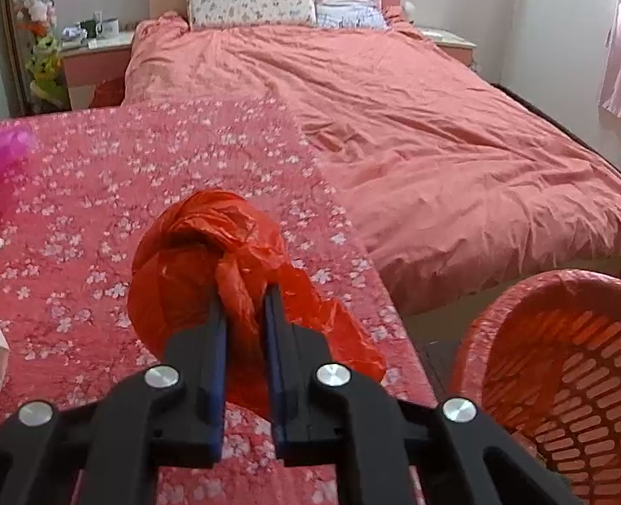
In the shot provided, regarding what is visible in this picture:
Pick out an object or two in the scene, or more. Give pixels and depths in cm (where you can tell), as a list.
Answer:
- orange slotted basket [595, 429]
- pink duvet [416, 135]: 103.7 cm

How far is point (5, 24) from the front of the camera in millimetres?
1557

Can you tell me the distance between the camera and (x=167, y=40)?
159.0cm

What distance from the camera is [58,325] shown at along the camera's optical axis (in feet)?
0.675

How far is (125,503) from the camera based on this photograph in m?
0.046

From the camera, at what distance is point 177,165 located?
0.348 m

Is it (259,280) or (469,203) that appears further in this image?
(469,203)

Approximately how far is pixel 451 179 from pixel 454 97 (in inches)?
25.06

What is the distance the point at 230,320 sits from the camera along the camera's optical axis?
10.2 centimetres

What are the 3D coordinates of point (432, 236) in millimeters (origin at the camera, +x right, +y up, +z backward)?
(212, 23, -692)

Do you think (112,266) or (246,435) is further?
(112,266)

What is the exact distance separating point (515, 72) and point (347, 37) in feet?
5.451

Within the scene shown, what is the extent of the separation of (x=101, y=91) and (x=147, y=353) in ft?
6.536

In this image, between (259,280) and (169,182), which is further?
(169,182)

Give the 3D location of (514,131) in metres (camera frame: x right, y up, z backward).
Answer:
(0.651, 0.348, -1.134)

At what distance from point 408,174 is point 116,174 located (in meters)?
0.651

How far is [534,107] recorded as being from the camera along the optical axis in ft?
8.354

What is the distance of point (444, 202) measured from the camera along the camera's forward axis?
0.762 metres
